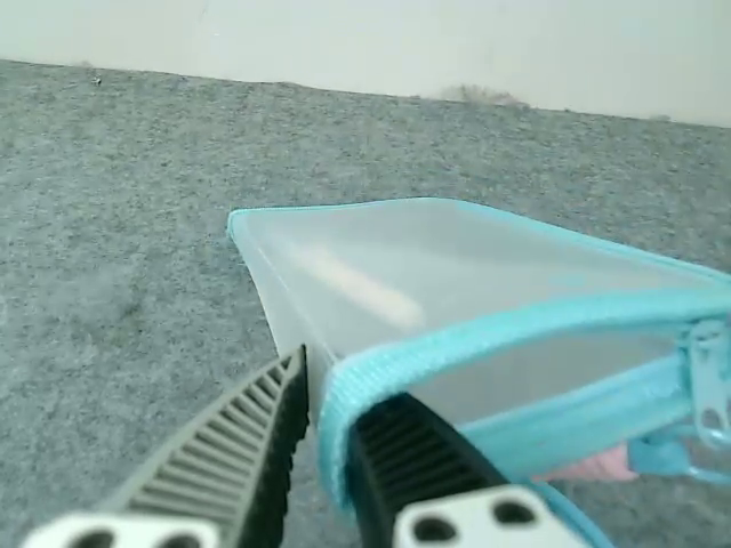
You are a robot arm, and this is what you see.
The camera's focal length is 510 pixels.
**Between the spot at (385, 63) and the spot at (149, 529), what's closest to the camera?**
the spot at (149, 529)

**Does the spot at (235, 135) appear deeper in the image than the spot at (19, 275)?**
yes

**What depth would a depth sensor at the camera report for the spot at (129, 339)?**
about 21.7 cm

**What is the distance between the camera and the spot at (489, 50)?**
about 34.2 cm

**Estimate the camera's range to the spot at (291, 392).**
about 11.5 cm

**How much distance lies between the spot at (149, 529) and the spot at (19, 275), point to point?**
about 21.4 cm

